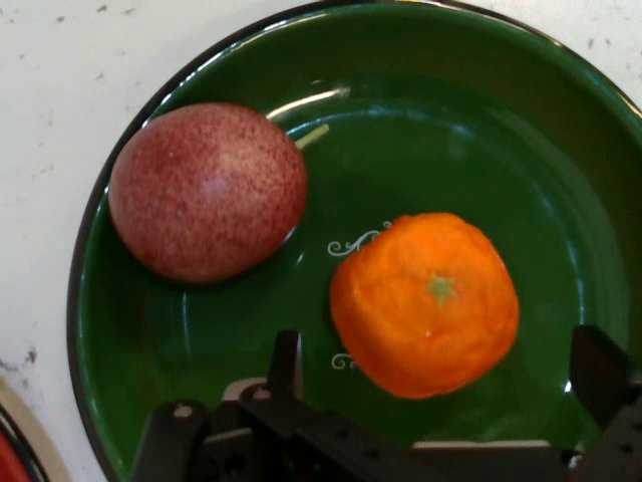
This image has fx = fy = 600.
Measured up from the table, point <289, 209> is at 4 cm.
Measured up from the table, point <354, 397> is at 0 cm.
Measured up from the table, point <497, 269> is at 5 cm.
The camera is 24 cm above the table.
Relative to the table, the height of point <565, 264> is 0 cm.
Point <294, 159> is 4 cm above the table.
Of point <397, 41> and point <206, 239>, point <206, 239> is higher.
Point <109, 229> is 3 cm above the table.
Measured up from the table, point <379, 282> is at 5 cm.
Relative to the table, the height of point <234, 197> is 6 cm.
